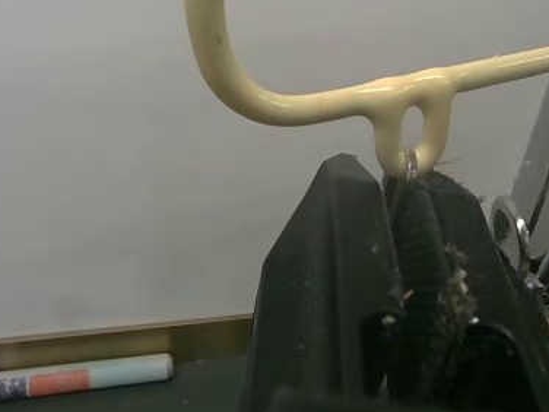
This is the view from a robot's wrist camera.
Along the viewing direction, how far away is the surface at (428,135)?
approximately 92 mm
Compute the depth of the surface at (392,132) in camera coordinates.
approximately 88 mm
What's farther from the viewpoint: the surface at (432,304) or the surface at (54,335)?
the surface at (54,335)
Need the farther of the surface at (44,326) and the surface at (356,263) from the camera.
the surface at (44,326)
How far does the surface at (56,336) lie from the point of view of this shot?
approximately 891 mm
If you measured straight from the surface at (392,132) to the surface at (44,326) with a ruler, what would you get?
approximately 885 mm
